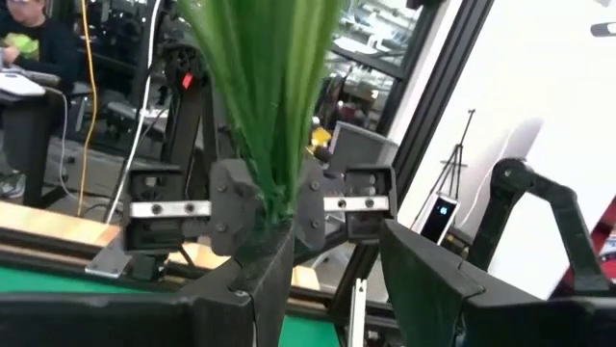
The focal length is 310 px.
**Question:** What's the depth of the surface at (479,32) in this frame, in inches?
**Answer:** 19.2 inches

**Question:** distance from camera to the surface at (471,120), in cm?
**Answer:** 316.2 centimeters

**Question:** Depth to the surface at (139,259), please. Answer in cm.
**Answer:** 52.4 centimeters

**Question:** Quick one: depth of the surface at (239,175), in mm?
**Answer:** 180 millimeters

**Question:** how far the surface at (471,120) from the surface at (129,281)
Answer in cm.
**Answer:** 336.4 centimeters

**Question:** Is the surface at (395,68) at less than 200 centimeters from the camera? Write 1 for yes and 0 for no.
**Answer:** 0

